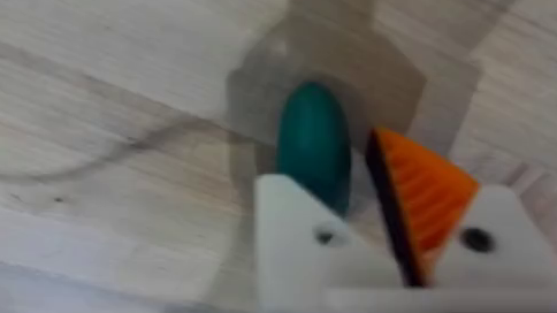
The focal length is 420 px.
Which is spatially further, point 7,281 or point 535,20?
point 7,281

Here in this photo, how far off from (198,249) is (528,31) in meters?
0.179

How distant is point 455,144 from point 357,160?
45mm

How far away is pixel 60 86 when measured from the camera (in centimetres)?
16.2

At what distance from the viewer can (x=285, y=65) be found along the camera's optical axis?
16.6cm

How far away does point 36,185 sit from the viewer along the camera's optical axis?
0.616ft

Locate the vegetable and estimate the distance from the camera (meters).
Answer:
(313, 142), 0.175 meters

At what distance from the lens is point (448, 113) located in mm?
189

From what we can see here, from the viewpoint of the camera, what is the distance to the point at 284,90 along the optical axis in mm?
172

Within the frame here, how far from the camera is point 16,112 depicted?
0.544 ft

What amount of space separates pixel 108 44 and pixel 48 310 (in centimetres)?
16.9

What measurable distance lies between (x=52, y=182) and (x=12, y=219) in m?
0.033

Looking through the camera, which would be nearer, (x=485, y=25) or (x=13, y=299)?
(x=485, y=25)

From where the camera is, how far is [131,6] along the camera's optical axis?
0.485 ft

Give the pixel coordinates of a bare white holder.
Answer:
(304, 235)

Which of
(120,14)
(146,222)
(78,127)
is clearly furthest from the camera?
(146,222)

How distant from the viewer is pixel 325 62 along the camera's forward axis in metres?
0.167

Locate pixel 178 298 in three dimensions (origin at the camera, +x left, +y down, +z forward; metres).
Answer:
(0.058, 0.082, 0.242)

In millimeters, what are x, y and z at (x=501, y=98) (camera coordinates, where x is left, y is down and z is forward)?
(-96, -25, 188)
